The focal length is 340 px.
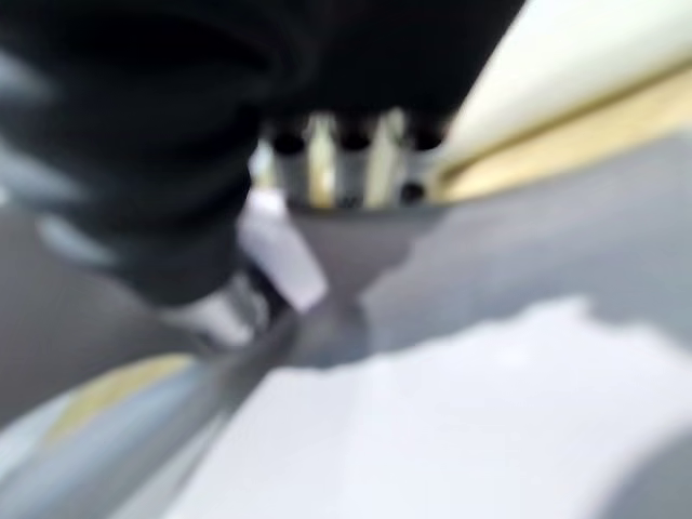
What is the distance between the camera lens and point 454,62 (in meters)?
0.082

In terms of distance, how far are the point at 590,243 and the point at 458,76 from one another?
0.102m

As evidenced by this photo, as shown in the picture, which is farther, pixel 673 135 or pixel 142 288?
pixel 673 135

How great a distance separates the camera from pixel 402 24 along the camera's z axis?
6.9 cm

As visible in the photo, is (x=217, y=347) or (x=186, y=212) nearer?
(x=186, y=212)

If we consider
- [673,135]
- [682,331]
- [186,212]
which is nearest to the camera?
[186,212]

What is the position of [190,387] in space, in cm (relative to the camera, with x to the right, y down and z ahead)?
(-6.4, 5.2, 15.9)

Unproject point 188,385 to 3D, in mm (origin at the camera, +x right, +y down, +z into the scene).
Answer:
(-66, 51, 160)

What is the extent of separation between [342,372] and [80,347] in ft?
0.359

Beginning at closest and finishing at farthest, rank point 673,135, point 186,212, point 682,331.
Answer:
1. point 186,212
2. point 682,331
3. point 673,135

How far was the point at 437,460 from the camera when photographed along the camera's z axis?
114 mm

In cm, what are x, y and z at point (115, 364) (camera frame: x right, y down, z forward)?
(-9.3, 3.8, 14.8)

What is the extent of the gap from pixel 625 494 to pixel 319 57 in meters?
0.141

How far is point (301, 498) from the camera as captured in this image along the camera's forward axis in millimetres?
118

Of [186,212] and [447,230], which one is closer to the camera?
[186,212]

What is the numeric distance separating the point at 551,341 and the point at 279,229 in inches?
4.46

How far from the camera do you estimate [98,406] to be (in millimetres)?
165

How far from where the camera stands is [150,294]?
8.3cm

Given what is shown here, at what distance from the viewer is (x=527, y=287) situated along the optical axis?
0.140 m

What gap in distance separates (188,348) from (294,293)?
0.056 metres

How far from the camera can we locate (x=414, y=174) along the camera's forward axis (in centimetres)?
13.4

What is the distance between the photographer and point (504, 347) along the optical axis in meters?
0.130

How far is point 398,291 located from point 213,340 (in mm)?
82
